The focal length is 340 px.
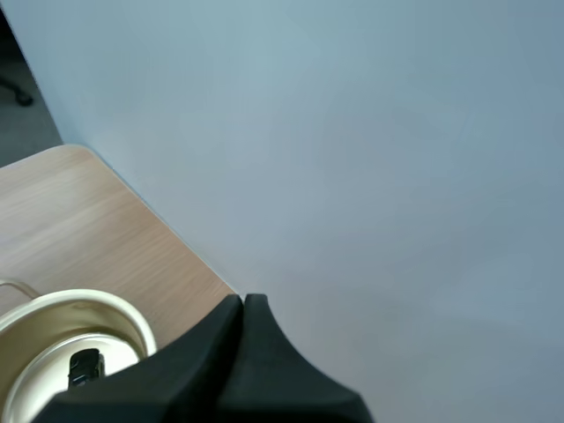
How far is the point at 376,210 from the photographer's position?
19.6 cm

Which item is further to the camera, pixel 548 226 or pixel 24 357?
pixel 24 357

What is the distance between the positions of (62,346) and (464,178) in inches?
14.99

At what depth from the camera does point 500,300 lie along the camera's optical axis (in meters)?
0.172

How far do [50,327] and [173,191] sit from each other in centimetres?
18.1

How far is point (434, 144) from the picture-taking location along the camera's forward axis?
151mm

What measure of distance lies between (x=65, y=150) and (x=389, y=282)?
54.0 centimetres

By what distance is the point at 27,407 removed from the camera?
31.8 centimetres

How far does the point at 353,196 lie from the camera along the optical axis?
202mm

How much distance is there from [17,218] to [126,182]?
0.472 ft

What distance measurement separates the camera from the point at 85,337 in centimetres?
33.5

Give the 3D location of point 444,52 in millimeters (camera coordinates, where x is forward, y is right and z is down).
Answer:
(128, 60, -61)

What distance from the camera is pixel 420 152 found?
157 millimetres

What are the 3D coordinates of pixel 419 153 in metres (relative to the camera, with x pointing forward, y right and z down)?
(0.158, 0.063, -0.028)

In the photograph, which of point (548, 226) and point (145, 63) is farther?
point (145, 63)

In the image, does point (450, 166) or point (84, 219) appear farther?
point (84, 219)

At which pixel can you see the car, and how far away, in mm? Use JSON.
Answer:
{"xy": [85, 365], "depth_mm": 296}

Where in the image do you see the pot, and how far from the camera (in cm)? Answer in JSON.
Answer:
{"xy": [63, 338], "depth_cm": 33.3}

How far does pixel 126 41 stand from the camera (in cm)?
28.1
